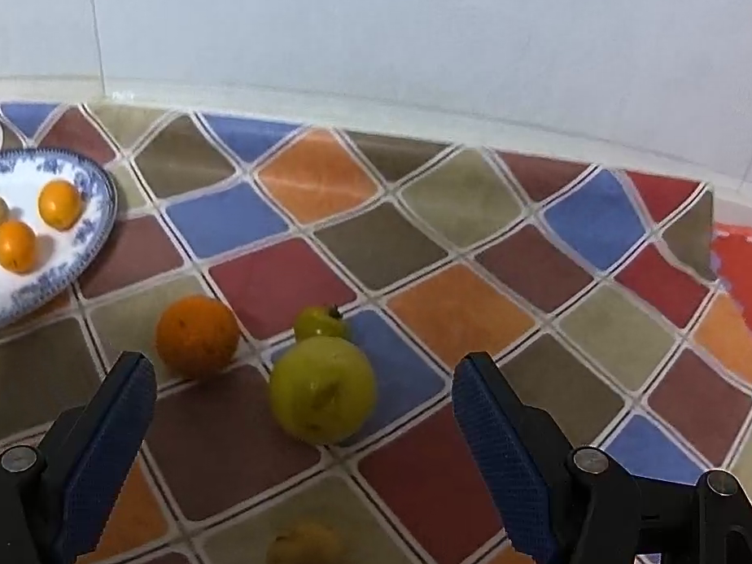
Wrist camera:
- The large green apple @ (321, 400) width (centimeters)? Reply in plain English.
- In reality, the large green apple @ (321, 400) is 4.6 cm wide.
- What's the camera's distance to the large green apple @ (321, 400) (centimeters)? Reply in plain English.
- The large green apple @ (321, 400) appears at a camera distance of 19.2 cm.
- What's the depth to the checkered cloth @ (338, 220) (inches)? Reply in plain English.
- The checkered cloth @ (338, 220) is at a depth of 13.7 in.
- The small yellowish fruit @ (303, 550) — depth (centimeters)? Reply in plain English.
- The small yellowish fruit @ (303, 550) has a depth from the camera of 15.6 cm.
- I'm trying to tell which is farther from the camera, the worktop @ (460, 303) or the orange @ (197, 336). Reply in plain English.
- As for the worktop @ (460, 303) and the orange @ (197, 336), the farther away is the worktop.
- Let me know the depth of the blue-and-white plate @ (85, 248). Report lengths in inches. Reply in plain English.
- In this image, the depth of the blue-and-white plate @ (85, 248) is roughly 11.8 in.
